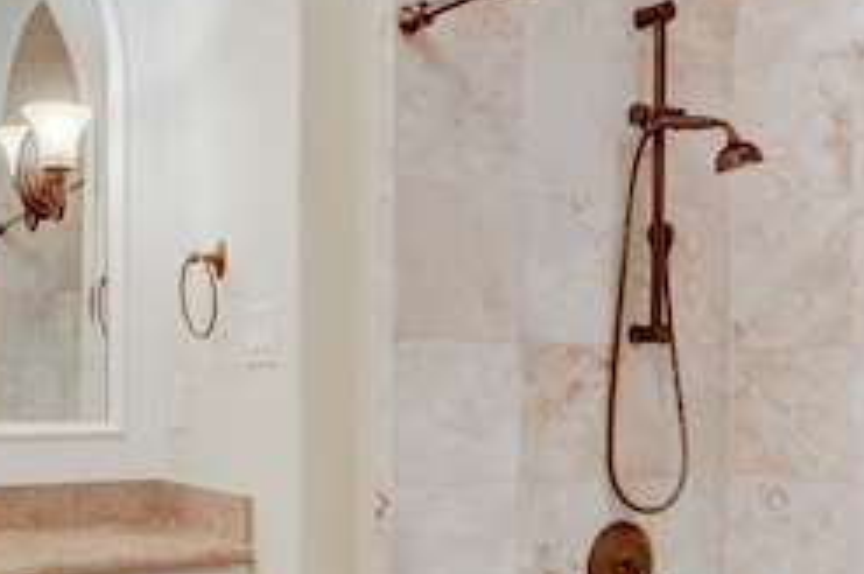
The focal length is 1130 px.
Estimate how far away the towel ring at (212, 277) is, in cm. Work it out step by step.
Endpoints: (218, 241), (204, 341)
Physical size ~ 23.5 cm
Size in pixels = sqrt((218 - 204)**2 + (341 - 241)**2) = 101 px
Distance from the camera = focal length * physical size / size in pixels = 1130 * 23.5 / 101 = 262.9 cm
